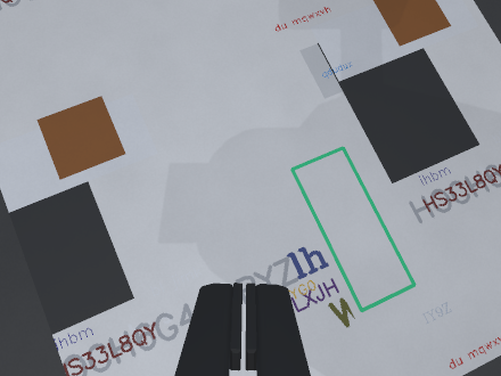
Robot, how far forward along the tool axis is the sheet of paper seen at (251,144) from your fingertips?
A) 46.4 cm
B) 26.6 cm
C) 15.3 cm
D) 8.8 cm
D
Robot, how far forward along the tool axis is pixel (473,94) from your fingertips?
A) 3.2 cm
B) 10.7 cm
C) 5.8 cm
B
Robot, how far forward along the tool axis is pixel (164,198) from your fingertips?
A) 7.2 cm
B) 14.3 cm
A
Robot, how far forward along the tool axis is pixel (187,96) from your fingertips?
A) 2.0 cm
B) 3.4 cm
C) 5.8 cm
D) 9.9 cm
D
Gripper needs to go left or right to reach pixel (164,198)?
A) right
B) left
B
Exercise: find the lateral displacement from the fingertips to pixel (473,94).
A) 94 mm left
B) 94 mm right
B
